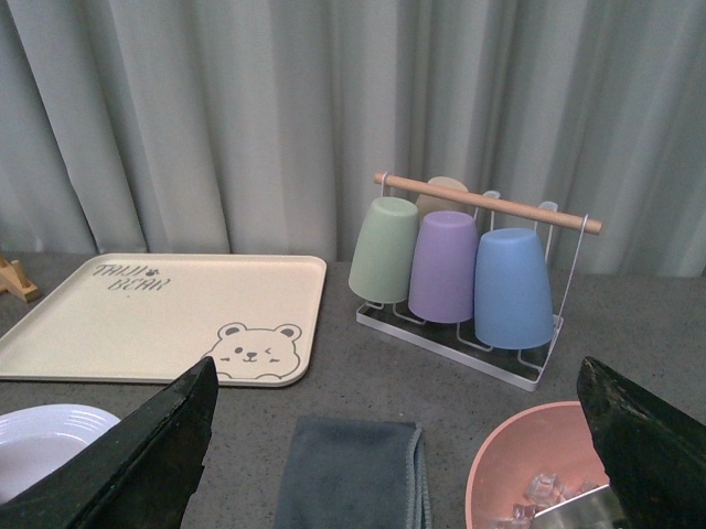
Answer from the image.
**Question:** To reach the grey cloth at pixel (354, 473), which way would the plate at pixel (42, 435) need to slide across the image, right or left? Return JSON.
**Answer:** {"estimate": "right"}

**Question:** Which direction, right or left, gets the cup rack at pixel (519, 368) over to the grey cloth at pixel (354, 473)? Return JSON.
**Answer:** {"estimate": "left"}

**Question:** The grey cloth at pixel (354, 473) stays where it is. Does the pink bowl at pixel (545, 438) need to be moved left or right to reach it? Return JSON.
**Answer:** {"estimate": "left"}

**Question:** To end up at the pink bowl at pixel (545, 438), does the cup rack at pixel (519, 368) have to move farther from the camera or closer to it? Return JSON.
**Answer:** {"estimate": "closer"}

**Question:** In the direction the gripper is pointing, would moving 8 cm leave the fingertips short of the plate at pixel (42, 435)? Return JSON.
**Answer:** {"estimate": true}

